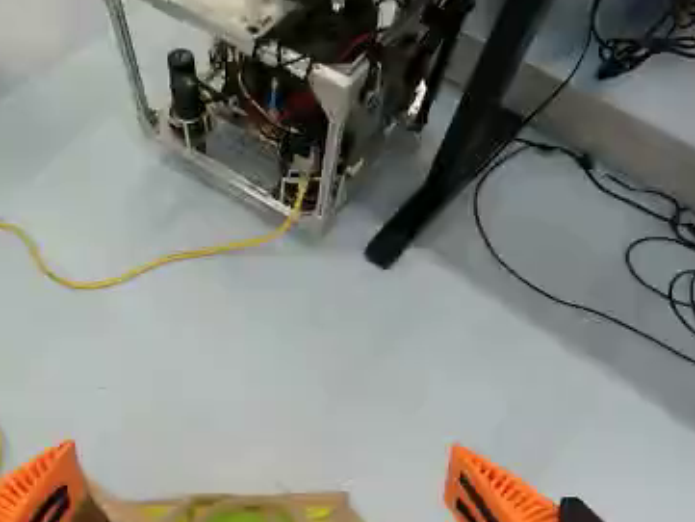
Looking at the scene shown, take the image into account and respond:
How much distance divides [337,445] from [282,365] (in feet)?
0.621

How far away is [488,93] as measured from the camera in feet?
2.900

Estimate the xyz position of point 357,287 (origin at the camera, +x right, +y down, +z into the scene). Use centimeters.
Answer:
(1.8, 6.0, 100.5)

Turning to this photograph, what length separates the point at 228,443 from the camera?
0.780m

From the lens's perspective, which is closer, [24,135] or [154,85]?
[24,135]

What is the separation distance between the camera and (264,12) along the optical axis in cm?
73.9

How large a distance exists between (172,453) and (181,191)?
61.1 centimetres

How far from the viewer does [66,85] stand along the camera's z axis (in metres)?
1.232

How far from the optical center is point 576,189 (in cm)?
124.2

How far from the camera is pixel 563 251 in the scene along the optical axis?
113.5cm

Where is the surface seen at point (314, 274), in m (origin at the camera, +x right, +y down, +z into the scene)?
(-0.071, 0.031, 1.009)

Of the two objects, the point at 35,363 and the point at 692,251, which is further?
the point at 692,251

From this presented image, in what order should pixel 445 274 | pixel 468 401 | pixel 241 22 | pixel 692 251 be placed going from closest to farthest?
pixel 241 22, pixel 468 401, pixel 445 274, pixel 692 251

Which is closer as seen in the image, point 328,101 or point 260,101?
point 328,101

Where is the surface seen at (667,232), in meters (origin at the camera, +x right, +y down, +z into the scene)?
(0.706, -0.049, 1.205)

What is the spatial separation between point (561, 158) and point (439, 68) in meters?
0.388

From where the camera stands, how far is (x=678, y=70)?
110.9 centimetres

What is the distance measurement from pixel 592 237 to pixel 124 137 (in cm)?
112.3

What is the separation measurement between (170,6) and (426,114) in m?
0.606

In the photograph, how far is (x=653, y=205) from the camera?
4.075 ft

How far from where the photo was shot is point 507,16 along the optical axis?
2.599 ft

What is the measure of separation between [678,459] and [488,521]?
3.236ft

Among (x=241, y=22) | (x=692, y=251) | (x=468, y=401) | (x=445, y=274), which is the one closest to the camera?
(x=241, y=22)
